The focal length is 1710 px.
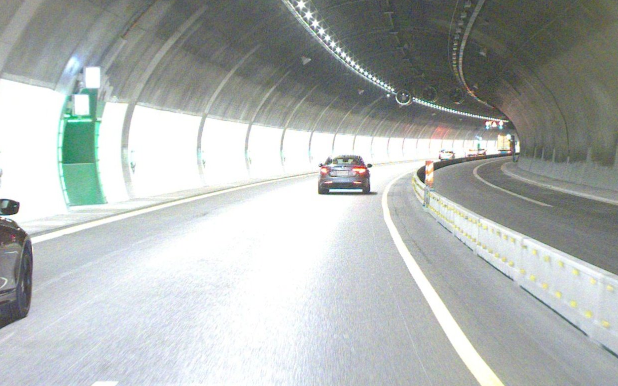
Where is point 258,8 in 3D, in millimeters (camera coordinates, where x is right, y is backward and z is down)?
(-1791, -60955, -6524)

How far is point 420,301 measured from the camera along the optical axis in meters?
17.5

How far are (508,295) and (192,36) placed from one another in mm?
36918

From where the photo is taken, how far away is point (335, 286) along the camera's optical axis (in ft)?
63.7

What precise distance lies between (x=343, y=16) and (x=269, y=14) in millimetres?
15341

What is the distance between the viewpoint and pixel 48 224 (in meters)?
33.2

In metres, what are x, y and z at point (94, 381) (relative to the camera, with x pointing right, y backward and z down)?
(-1.42, -11.38, 1.24)

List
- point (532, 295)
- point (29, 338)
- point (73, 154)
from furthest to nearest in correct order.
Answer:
point (73, 154), point (532, 295), point (29, 338)

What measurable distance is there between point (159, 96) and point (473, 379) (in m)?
45.1

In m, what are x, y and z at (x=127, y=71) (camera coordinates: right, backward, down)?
(-5.11, -48.12, -3.40)

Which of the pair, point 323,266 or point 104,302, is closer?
point 104,302

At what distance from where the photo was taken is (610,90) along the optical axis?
66.4m

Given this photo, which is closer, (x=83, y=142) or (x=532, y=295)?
(x=532, y=295)

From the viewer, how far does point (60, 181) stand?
40.8 meters

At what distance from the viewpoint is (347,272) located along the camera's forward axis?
21.6m

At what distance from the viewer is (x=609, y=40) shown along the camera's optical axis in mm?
57551

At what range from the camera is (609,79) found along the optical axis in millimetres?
64918

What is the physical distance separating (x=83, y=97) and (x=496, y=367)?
1266 inches

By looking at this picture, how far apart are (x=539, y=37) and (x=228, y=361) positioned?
62.4 meters

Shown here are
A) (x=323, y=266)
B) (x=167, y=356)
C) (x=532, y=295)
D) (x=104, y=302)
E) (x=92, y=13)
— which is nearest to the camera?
(x=167, y=356)

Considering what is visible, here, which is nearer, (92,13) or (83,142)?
(92,13)

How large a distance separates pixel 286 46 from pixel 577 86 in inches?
523

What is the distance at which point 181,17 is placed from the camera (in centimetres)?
4971
